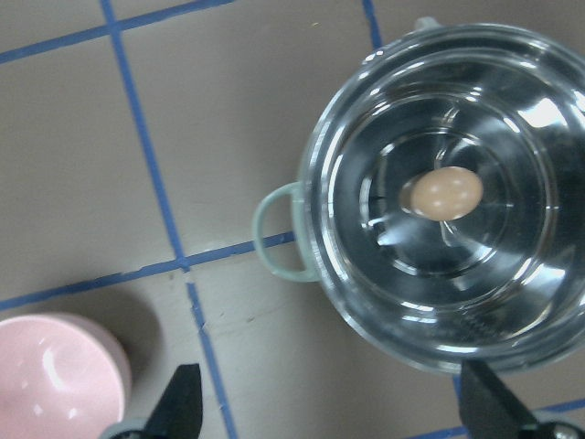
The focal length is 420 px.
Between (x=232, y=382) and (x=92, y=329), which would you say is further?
(x=232, y=382)

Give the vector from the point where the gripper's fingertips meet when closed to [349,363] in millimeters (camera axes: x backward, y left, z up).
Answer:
(-278, -43, -92)

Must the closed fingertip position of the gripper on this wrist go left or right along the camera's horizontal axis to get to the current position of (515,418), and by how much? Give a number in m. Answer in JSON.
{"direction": "right", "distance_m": 0.046}

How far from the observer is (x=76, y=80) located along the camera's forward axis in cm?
42.2

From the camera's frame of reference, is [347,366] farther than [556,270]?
Yes

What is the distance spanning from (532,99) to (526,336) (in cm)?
18.3

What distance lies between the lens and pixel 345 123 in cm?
30.6

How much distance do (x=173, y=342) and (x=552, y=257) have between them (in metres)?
0.366

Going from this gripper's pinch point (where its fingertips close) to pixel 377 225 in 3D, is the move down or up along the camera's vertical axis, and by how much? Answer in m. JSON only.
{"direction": "up", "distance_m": 0.052}

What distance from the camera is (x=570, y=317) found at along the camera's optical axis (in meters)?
0.306

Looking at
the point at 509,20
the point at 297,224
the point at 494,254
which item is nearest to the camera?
the point at 297,224

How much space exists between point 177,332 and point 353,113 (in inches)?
11.26

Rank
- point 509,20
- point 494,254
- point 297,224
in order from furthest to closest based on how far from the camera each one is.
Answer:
point 509,20 → point 494,254 → point 297,224

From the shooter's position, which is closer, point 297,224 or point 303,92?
point 297,224

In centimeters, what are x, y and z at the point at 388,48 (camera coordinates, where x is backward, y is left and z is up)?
(-29.7, -6.4, 12.0)

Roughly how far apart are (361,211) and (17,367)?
36.3cm

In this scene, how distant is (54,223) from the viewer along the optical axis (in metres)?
0.432

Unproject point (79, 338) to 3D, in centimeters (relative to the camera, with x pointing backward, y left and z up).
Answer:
(-43.0, 22.1, -12.2)

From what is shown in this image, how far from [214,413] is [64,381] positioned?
0.516ft

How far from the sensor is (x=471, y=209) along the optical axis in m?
0.365

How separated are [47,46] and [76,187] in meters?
0.143

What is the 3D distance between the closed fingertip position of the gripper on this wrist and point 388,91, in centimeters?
22.8

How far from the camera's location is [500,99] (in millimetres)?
347

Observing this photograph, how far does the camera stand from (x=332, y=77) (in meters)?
0.418

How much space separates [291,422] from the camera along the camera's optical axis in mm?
443

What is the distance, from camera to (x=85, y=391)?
433mm

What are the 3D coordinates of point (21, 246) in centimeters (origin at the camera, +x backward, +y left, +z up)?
(-43.4, 28.3, -2.9)
